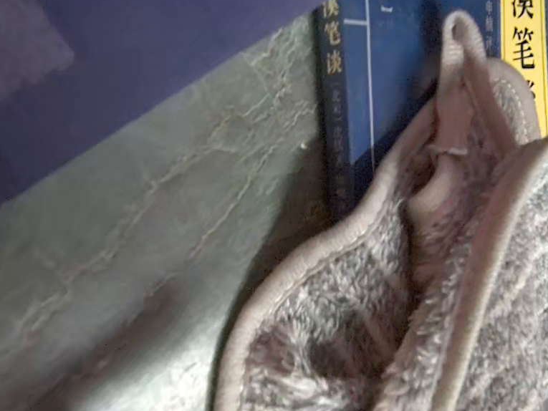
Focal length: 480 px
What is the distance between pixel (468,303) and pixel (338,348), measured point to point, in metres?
Pixel (468,303) and pixel (338,348) are 0.038 m apart.

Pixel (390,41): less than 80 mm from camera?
no

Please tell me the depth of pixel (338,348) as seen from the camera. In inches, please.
The distance from the camera to pixel (338,348) is 5.3 in.

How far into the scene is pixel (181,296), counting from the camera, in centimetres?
Seen from the camera, pixel (181,296) lies at a depth of 11.8 cm.

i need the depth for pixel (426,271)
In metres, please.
Pixel (426,271) lies at roughly 0.135 m from the camera.

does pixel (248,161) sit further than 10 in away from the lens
no

